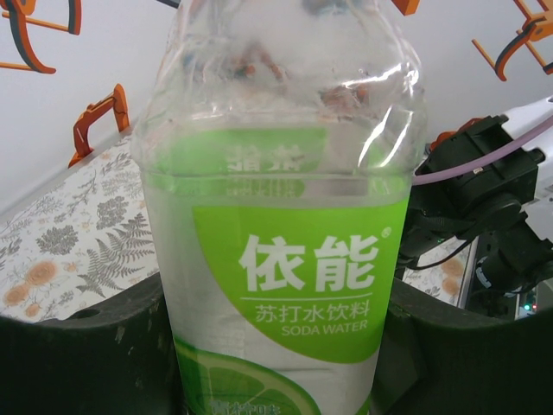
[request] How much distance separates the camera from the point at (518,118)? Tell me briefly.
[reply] From the lens, the point at (518,118) is about 28.7 cm away.
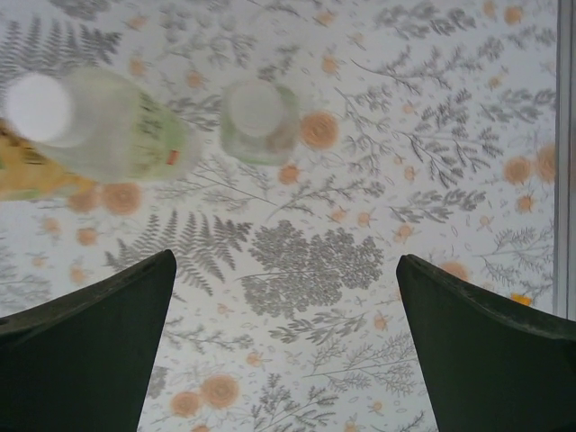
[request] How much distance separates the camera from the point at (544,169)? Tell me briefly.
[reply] From the lens, the point at (544,169) is about 38.5 cm away.
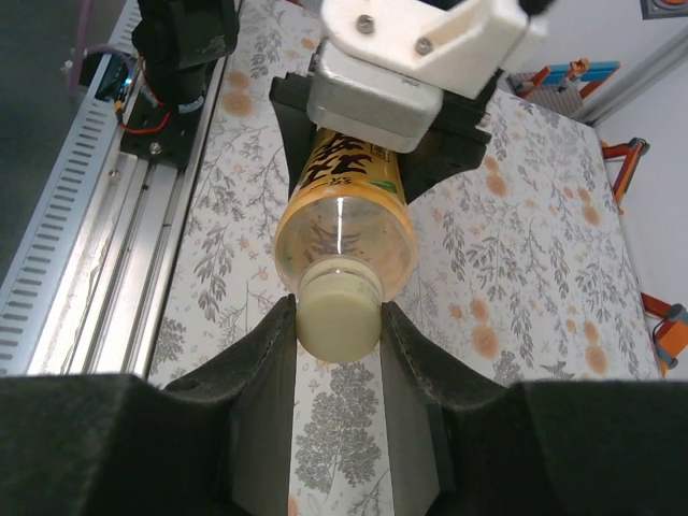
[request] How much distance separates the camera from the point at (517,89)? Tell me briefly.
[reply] From the lens, the point at (517,89) is about 86.4 cm away.
